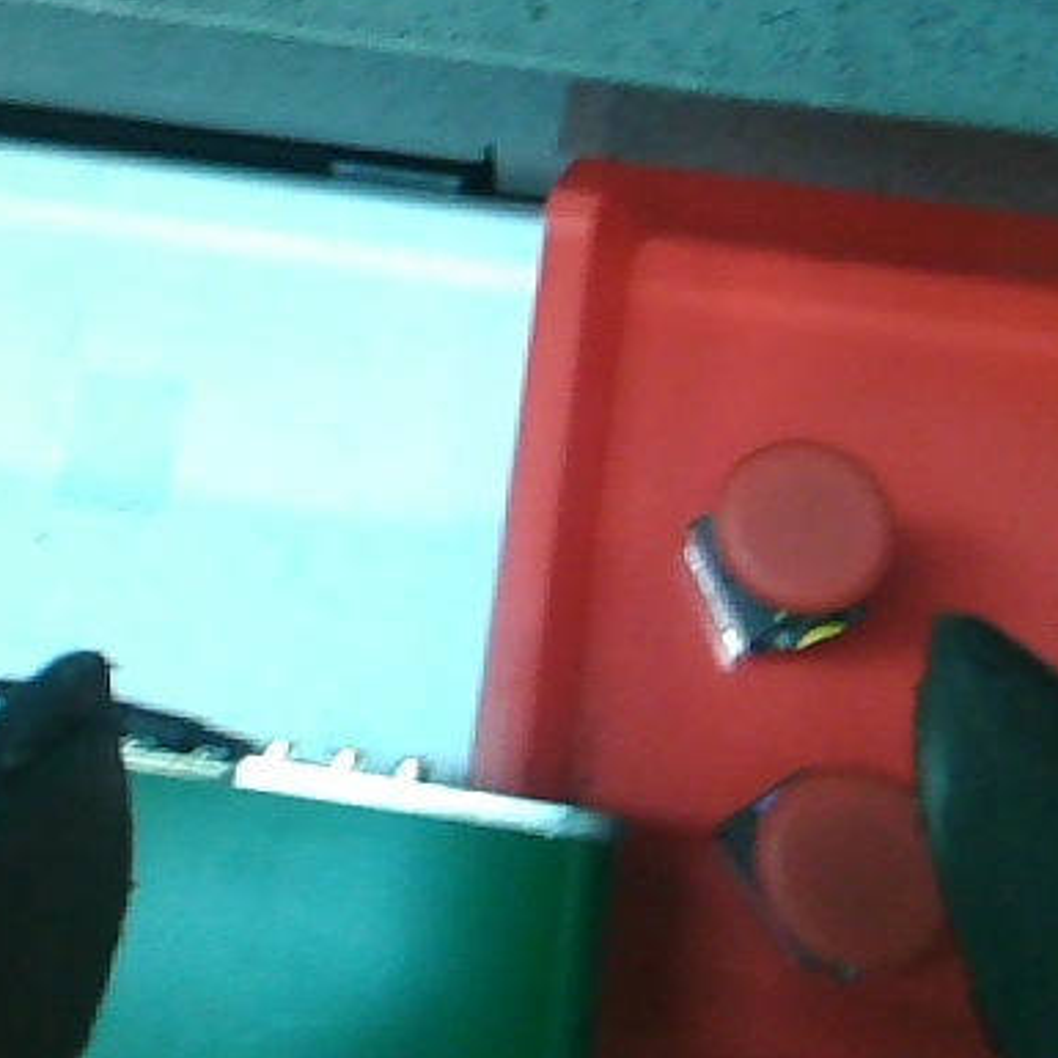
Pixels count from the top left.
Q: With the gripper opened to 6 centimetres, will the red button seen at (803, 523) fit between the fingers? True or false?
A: True
